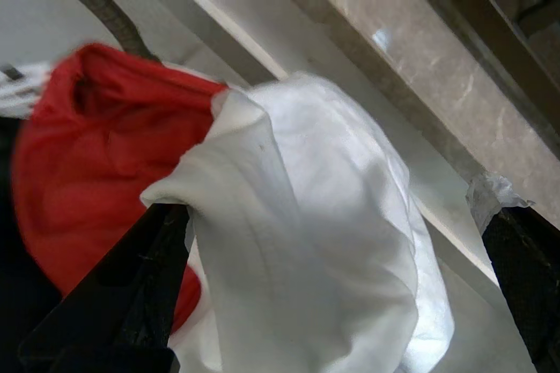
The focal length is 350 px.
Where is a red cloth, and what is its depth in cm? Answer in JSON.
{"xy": [98, 161], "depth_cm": 18.6}
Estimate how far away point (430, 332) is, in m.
0.225
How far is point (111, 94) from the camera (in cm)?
19.4
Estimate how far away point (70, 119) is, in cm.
18.8
